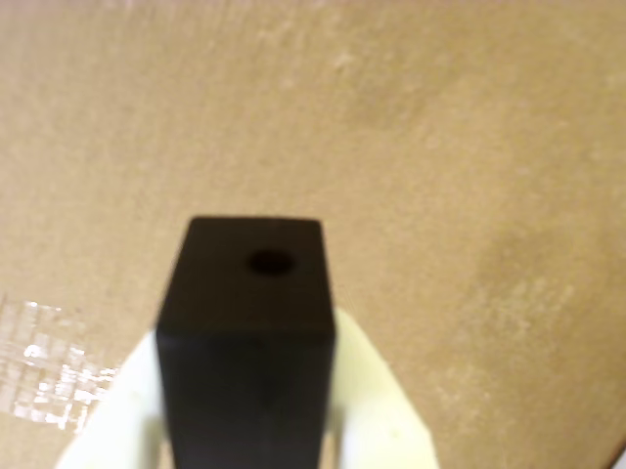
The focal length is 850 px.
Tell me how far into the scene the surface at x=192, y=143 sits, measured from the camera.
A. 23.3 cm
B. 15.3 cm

B

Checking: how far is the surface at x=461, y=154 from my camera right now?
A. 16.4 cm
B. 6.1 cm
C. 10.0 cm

A

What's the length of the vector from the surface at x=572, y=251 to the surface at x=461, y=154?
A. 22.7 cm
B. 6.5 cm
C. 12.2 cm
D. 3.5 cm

D

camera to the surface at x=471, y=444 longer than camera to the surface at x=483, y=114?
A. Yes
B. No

A

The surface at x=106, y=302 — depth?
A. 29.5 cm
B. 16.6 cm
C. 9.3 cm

B

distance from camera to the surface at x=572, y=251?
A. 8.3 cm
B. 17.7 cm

B

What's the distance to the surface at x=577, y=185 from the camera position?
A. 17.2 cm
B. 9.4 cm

A

